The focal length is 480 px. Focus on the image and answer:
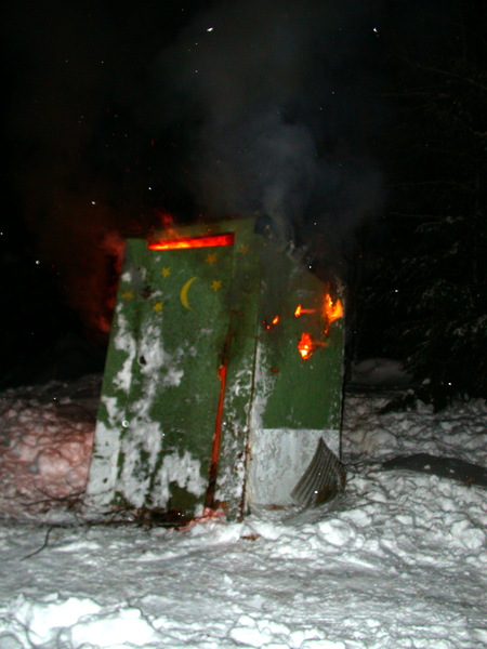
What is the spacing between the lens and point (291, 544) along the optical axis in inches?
144

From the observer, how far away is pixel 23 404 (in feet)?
27.0

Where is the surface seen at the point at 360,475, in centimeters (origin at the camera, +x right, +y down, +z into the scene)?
(132, 169, 540)

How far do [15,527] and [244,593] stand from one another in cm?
205

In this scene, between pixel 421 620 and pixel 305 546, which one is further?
pixel 305 546

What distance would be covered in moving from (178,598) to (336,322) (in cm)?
363

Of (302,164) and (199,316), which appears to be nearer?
(199,316)

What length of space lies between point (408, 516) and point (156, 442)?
238cm

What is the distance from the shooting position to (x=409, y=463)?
5820 millimetres

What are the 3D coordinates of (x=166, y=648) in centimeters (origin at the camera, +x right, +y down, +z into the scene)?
(-38, 158, 235)

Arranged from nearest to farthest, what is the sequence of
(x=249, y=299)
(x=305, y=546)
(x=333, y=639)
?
(x=333, y=639)
(x=305, y=546)
(x=249, y=299)

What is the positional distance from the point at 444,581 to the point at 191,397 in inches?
95.6

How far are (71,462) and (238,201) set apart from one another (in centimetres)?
357

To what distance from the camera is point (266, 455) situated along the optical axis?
4.39 meters

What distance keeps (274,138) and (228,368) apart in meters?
3.10

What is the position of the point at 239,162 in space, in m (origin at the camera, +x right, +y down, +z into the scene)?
(-0.04, -1.88, 5.59)

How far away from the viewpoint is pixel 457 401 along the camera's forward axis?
8.68m

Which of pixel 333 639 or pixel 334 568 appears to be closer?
pixel 333 639

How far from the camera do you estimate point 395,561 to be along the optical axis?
144 inches

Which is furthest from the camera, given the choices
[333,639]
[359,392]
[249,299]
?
[359,392]

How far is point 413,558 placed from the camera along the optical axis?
12.3 feet

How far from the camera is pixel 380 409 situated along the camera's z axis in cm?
878

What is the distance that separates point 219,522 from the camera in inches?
156
